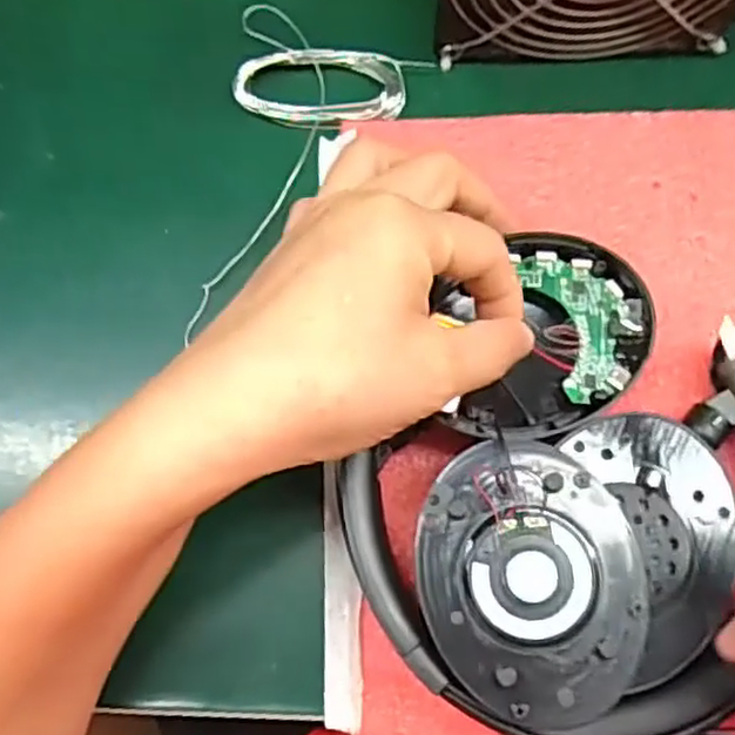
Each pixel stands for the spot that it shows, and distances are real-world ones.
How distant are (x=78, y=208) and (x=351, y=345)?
6.87 inches

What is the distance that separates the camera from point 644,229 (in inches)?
12.56

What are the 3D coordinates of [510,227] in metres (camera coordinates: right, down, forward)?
(0.051, -0.050, 0.291)

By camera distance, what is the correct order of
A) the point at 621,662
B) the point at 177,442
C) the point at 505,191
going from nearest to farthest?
the point at 177,442
the point at 621,662
the point at 505,191

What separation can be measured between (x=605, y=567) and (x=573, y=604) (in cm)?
1.5

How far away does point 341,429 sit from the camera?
218 mm

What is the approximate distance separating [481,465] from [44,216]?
20.4 cm

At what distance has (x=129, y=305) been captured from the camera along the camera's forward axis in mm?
327

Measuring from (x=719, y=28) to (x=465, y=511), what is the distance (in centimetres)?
22.8

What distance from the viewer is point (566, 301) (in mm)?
295

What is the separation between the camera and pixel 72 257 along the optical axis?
0.330 m

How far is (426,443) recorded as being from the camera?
0.994ft

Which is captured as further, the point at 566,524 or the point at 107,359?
the point at 107,359

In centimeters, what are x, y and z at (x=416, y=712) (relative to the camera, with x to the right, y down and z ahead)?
(1.7, 11.9, 27.9)

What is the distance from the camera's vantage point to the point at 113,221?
33.2 cm

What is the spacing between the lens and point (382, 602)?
26.3cm

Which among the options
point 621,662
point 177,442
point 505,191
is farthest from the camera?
point 505,191

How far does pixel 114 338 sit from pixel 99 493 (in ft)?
0.388

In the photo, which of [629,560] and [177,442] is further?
[629,560]

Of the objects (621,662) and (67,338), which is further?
(67,338)

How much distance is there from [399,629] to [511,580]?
4.0 cm

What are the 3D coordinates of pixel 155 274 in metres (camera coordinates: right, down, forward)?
(-0.086, -0.038, 0.328)

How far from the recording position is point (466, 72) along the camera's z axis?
344 millimetres
